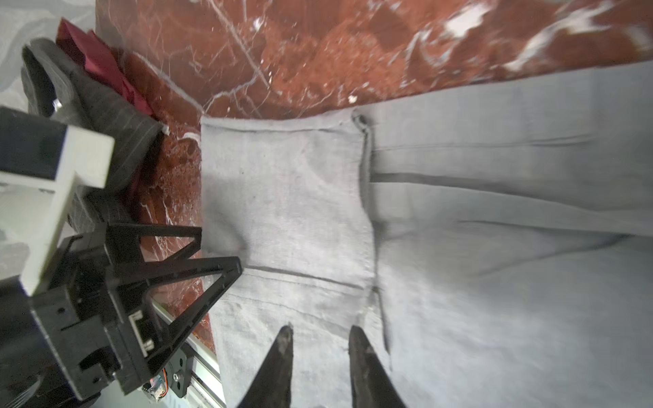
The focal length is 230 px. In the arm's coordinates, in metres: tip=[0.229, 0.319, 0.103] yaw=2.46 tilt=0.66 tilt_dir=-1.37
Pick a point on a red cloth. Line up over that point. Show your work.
Red cloth: pixel (82, 46)
Going straight down, the gripper lands at: (368, 280)
Error right in the picture ~ -0.369 m
Error up in the picture ~ 0.230 m
Picture right, in the arm's axes = (cos(yaw), sin(yaw)) = (cos(2.46), sin(2.46)) = (-0.777, 0.630)
Picture up, in the arm's axes = (-sin(yaw), cos(yaw)) = (-0.630, -0.777)
Move = error right * picture right + error up * picture up = -0.369 * (-0.777, 0.630) + 0.230 * (-0.630, -0.777) = (0.142, -0.411) m
Goal = tip + move = (0.229, 0.319) + (0.142, -0.411) = (0.371, -0.092) m
Distance to move = sqrt(0.142**2 + (-0.411)**2) = 0.435 m
Already lined up (within 0.02 m)? 0.435 >= 0.02, so no
